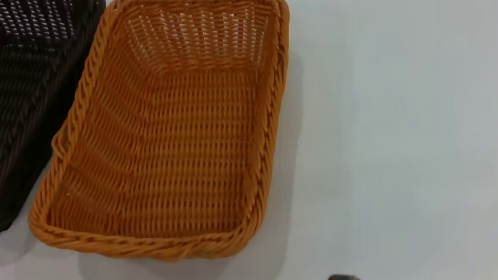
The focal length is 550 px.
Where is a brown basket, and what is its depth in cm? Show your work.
Location: (164, 149)
Edges: (72, 106), (276, 136)
Size in pixels = √((276 - 72)² + (136 - 106)²) = 206 px
Actual size ≈ 19.6 cm
Distance from the camera = focal length · actual size / size in pixels = 550 · 19.6 / 206 = 52.3 cm
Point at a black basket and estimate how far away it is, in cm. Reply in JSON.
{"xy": [37, 57], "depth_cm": 67.2}
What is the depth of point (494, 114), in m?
0.560
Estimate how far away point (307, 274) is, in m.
0.491
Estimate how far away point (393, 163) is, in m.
0.542
